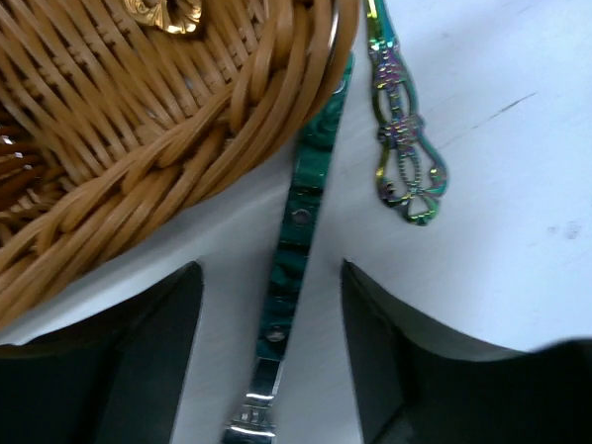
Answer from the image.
closer one? the spot at pixel <435, 225> / the spot at pixel <283, 8>
Answer:
The spot at pixel <283, 8>
Find which of the spot at pixel <96, 417> and the spot at pixel <235, 326> lies farther from the camera.
Answer:
The spot at pixel <235, 326>
How far is the spot at pixel <539, 224> from me, looking through this camera? (Unit: meters)
Answer:
0.149 metres
How far are the spot at pixel <539, 224> and the spot at pixel <61, 304> from each other? (Unit: meters)
Answer:
0.191 metres
What depth would a depth sensor at the camera report for the spot at pixel <351, 269>? (Unit: meters)
Answer:
0.138 metres
How far into the scene is the spot at pixel <61, 304>, counting from the camera? (Unit: meters)
Answer:
0.153 metres
